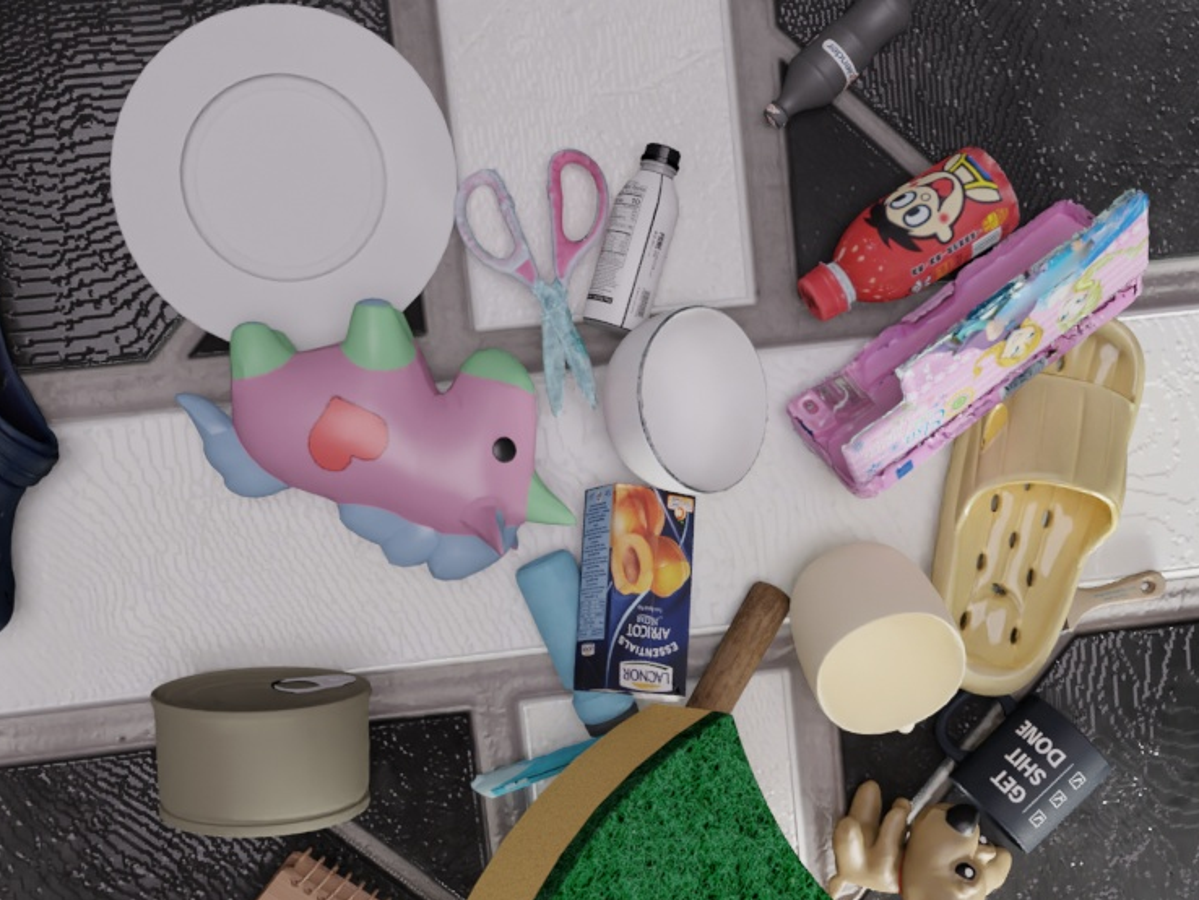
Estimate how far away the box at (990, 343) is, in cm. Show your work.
Opposite edges: (814, 451), (1147, 199)
Physical span: about 25.4 cm
Apparent span = sqrt((1147 - 814)^2 + (451 - 199)^2) = 418 px
Focal length: about 1490 px
Depth = focal length * physical span / apparent span = 1490 * 25.4 / 418 = 90.5 cm
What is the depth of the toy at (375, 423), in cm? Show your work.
Opposite edges: (231, 365), (574, 516)
Physical span: about 22.5 cm
Apparent span = sqrt((574 - 231)^2 + (516 - 365)^2) = 375 px
Depth = focal length * physical span / apparent span = 1490 * 22.5 / 375 = 89.4 cm
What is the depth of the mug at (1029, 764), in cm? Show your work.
Opposite edges: (983, 822), (1078, 727)
Physical span: about 8.8 cm
Apparent span = sqrt((1078 - 983)^2 + (822 - 727)^2) = 134 px
Depth = focal length * physical span / apparent span = 1490 * 8.8 / 134 = 97.9 cm
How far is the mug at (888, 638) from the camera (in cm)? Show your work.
Opposite edges: (875, 541), (875, 734)
Physical span: about 12.2 cm
Apparent span = 734 - 541 = 193 px
Depth = focal length * physical span / apparent span = 1490 * 12.2 / 193 = 94.2 cm
